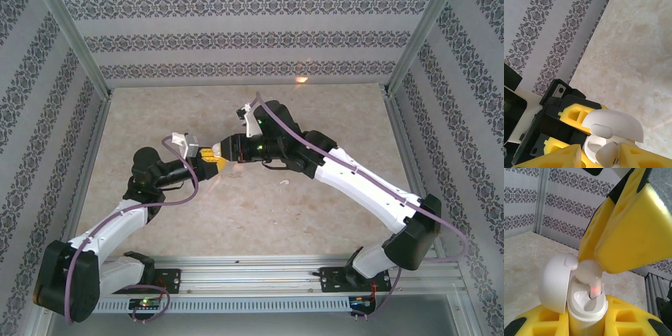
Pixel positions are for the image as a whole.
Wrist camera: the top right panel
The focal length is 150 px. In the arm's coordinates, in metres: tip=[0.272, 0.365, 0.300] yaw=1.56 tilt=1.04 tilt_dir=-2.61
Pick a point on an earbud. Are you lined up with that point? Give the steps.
Earbud: pixel (607, 154)
Spot straight below the gripper: (600, 151)
Error right in the picture ≈ 0.006 m
Error up in the picture ≈ -0.001 m
Picture right, in the arm's axes = (cos(yaw), sin(yaw)) = (cos(1.56), sin(1.56)) = (0.011, 1.000)
Picture up, in the arm's axes = (-sin(yaw), cos(yaw)) = (-1.000, 0.011)
Move = error right × picture right + error up × picture up = 0.006 × (0.011, 1.000) + (-0.001) × (-1.000, 0.011) = (0.001, 0.006) m
Target = tip + move = (0.272, 0.365) + (0.001, 0.006) = (0.273, 0.371) m
Distance to move = √(0.001² + 0.006²) = 0.006 m
Lined up (within 0.02 m)? 0.006 < 0.02, so yes
